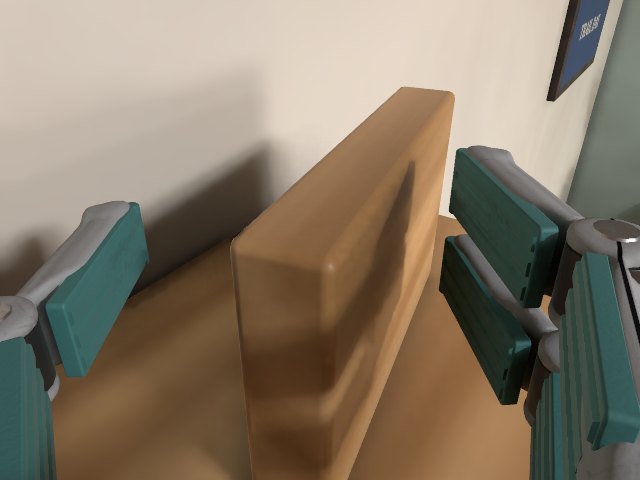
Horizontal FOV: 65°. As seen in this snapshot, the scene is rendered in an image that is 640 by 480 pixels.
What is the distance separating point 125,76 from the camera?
0.655 ft

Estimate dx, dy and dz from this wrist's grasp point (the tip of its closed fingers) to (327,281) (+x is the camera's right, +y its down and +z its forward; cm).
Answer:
(0.7, 0.6, -3.3)

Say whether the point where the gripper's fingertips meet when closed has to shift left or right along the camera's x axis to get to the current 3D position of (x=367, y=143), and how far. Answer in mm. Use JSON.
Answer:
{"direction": "right", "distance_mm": 20}

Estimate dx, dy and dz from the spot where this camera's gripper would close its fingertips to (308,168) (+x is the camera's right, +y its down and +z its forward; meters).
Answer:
(-0.002, -0.049, 0.201)

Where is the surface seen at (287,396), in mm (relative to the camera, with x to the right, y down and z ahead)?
(-8, 36, 118)

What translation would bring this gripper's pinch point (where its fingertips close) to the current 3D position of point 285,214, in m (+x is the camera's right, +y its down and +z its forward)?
(-0.002, -0.008, -0.019)

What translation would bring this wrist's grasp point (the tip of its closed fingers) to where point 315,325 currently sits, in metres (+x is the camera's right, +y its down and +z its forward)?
(0.005, 0.015, -0.027)

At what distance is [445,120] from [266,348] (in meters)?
0.12

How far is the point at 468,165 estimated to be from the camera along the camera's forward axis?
125 mm

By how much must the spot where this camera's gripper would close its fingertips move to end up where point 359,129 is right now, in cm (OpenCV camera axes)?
(1.8, -3.8, 3.2)

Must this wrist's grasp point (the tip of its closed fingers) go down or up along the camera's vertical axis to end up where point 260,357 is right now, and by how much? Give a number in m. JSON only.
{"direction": "down", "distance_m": 0.024}

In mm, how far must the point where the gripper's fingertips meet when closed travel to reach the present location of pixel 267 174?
172

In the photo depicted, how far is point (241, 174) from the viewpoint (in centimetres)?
27.6

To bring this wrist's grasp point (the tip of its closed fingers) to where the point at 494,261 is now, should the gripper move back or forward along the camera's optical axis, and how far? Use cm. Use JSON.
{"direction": "back", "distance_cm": 2.0}

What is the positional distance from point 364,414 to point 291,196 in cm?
7.7

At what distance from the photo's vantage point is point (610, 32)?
154.0 cm

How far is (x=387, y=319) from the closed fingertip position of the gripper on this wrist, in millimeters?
47

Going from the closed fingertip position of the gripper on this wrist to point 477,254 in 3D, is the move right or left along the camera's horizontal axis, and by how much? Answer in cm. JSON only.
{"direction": "right", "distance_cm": 4.7}

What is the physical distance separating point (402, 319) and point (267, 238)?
10.3 cm

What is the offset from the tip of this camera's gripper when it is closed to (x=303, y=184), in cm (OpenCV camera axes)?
(0.1, -1.6, -0.5)
